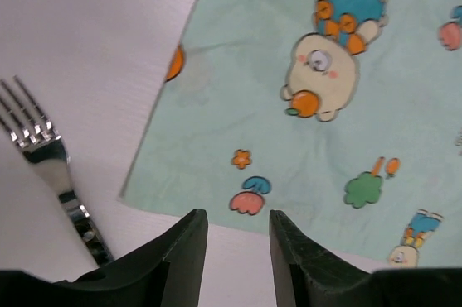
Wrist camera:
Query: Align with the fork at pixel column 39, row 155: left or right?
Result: Left
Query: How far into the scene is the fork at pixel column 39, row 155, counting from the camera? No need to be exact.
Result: 8 inches
